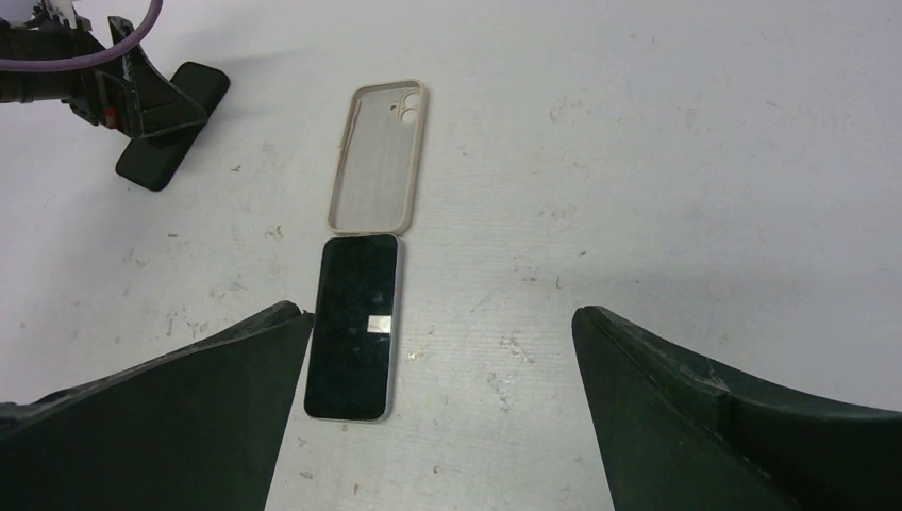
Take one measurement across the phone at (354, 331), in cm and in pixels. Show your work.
Physical size ≈ 14.5 cm
Endpoints: (345, 420), (365, 236)
Size in pixels = √((365 − 345)² + (420 − 236)²) = 185 px
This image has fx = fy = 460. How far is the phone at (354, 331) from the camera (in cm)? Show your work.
Depth = focal length × physical size ÷ size in pixels = 460 × 14.5 ÷ 185 = 36.1 cm
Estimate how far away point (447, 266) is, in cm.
36.7
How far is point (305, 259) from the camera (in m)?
0.406
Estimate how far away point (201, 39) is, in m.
0.549
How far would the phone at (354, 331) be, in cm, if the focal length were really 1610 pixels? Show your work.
Depth = focal length × physical size ÷ size in pixels = 1610 × 14.5 ÷ 185 = 126.2 cm
